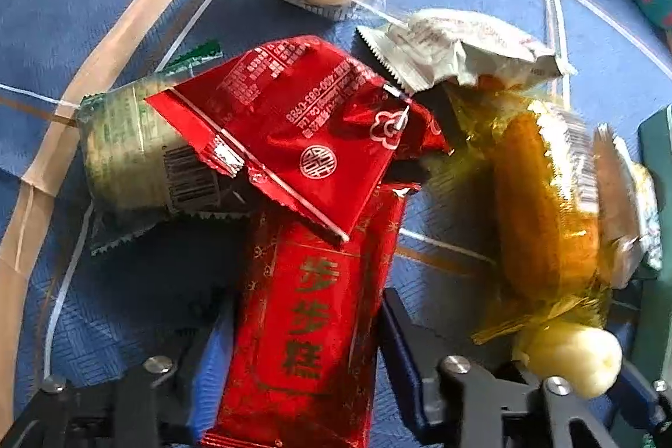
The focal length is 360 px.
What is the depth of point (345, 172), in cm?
9.8
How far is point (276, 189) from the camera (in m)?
0.10
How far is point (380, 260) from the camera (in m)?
0.11
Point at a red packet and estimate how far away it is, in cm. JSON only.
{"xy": [296, 403], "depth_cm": 10.1}
